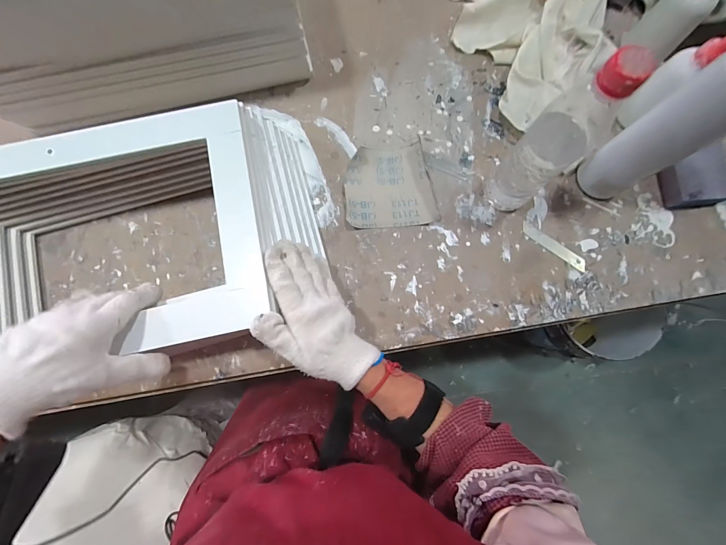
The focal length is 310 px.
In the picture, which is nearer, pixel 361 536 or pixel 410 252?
pixel 361 536

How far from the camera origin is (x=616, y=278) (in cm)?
42.7

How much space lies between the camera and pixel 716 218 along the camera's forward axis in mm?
447

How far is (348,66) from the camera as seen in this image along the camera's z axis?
1.601 feet

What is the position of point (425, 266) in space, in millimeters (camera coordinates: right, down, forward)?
(87, -8, 433)

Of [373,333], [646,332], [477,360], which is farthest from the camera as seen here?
[477,360]

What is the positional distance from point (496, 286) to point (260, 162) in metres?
0.35

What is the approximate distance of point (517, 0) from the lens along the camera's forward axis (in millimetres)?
489

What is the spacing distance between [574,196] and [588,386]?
1044 mm

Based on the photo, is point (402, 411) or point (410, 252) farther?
point (410, 252)

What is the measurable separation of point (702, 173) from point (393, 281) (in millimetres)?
470

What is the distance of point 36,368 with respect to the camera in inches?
9.66

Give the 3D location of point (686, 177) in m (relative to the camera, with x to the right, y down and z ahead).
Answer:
(0.450, -0.132, 0.435)

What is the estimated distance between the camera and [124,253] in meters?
0.44

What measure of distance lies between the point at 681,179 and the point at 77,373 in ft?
2.41

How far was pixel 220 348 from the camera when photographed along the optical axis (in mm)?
416

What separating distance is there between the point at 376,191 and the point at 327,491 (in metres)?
0.36

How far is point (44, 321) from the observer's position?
0.863 feet

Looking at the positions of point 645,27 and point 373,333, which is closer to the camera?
point 373,333

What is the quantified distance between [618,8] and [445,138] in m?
0.36

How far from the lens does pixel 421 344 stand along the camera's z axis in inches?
16.41

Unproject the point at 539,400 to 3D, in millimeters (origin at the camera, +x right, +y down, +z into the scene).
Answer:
(669, 486, 1184)

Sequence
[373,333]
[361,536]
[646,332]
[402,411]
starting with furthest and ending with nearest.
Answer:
[646,332]
[373,333]
[402,411]
[361,536]
